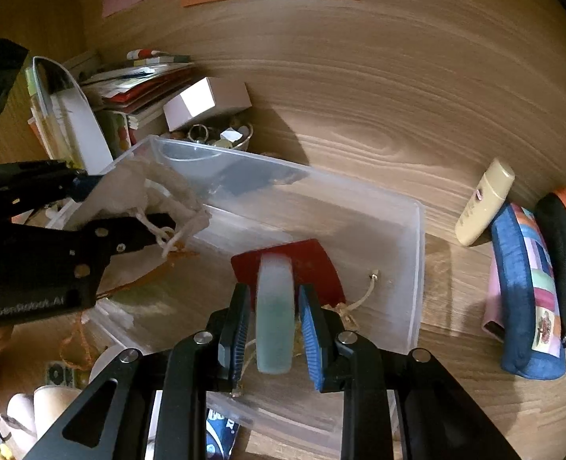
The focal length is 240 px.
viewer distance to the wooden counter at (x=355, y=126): 24.2 cm
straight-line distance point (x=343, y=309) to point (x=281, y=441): 10.3 cm
